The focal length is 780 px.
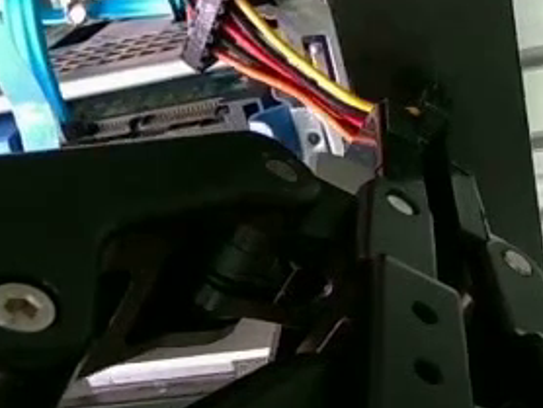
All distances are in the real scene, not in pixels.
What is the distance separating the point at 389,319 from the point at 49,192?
1.64 inches

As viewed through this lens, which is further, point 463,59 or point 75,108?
point 75,108

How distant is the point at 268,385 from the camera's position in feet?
0.276

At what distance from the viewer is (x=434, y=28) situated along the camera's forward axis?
0.503 feet

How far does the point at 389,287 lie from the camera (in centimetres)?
9.5

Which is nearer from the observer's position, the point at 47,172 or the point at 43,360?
the point at 43,360

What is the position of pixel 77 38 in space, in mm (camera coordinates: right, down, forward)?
(-62, -53, 258)

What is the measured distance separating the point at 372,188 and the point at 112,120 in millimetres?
101

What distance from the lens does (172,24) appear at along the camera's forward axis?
0.808 feet

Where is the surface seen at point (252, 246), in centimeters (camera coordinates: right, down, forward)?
(-0.3, 0.6, 11.5)

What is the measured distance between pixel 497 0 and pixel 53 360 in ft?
0.370

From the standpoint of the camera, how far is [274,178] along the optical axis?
0.116 meters

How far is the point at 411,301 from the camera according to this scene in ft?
0.311

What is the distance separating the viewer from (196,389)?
0.216m

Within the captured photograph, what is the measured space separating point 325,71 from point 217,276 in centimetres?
6.7

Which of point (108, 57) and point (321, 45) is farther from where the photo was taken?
point (108, 57)

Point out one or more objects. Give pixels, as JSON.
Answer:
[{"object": "light-blue data cable", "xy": [30, 8]}]

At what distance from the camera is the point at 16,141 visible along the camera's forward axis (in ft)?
0.690
